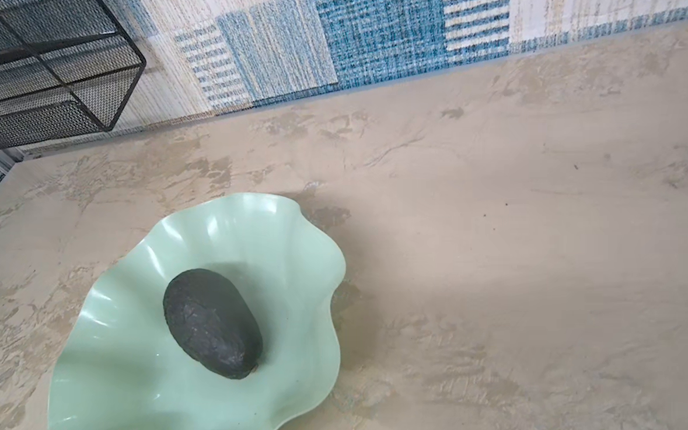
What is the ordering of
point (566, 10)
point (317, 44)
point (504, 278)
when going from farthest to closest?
point (317, 44)
point (566, 10)
point (504, 278)

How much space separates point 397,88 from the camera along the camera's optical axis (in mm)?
476

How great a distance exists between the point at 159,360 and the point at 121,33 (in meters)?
0.386

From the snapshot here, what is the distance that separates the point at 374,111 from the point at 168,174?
10.88 inches

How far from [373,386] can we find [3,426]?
1.149 ft

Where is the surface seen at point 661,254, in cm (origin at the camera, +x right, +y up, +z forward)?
(21.6, -2.6, 27.2)

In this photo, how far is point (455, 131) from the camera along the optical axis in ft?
1.320

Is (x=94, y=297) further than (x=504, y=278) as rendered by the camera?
Yes

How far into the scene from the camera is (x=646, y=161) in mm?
320

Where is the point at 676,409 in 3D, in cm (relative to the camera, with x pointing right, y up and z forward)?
(18.6, -10.2, 21.7)

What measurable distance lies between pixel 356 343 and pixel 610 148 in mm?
260

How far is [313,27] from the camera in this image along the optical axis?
0.498 m

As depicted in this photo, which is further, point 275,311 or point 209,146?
point 209,146

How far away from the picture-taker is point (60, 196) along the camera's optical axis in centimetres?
56.7

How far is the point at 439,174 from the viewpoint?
37.4cm

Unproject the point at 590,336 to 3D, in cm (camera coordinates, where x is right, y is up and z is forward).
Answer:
(15.9, -7.4, 25.2)

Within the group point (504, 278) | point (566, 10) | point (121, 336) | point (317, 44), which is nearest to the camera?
point (504, 278)

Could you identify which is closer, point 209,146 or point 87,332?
point 87,332

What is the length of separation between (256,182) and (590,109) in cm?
33.7

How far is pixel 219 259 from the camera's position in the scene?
355mm

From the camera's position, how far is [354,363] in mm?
284

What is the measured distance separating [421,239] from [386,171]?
89 millimetres

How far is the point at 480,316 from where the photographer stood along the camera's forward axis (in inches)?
11.03
